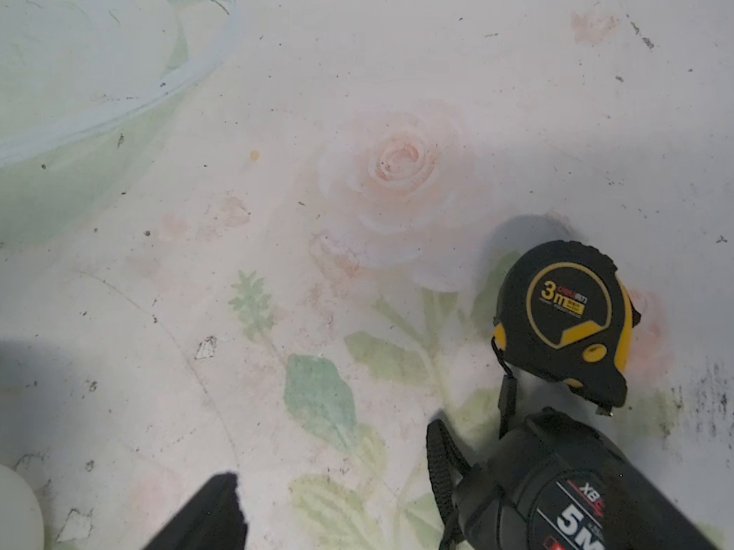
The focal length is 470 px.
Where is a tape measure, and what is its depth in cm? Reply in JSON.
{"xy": [565, 319], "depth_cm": 21.7}
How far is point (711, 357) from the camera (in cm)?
24.3
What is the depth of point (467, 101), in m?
0.294
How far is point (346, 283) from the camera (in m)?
0.260
